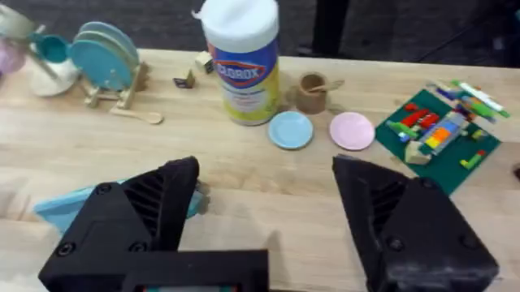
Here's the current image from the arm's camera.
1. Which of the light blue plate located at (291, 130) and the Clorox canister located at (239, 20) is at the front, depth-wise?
Looking at the light blue plate located at (291, 130) and the Clorox canister located at (239, 20), the camera sits closer to the Clorox canister.
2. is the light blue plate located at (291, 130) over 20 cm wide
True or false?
False
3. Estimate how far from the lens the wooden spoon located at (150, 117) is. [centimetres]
The distance from the camera to the wooden spoon located at (150, 117) is 58.1 cm.
